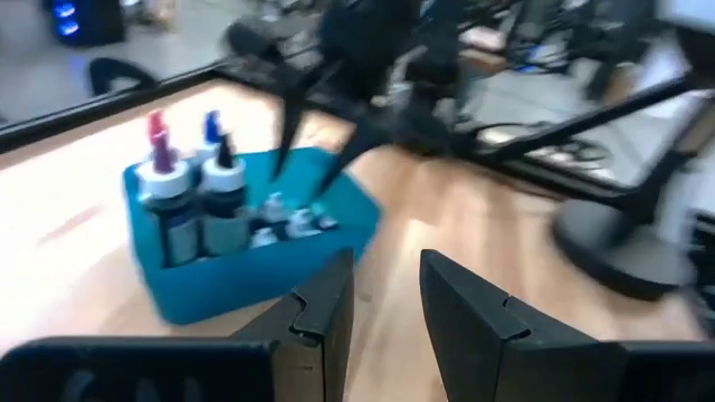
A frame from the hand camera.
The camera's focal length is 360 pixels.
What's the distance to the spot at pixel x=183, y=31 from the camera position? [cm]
342.0 cm
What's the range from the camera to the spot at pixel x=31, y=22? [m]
2.814 m
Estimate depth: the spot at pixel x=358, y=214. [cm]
33.0 cm
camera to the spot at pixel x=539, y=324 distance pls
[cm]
6.4 cm
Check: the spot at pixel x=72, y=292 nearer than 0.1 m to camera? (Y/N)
N
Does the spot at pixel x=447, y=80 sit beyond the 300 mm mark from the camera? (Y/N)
Y
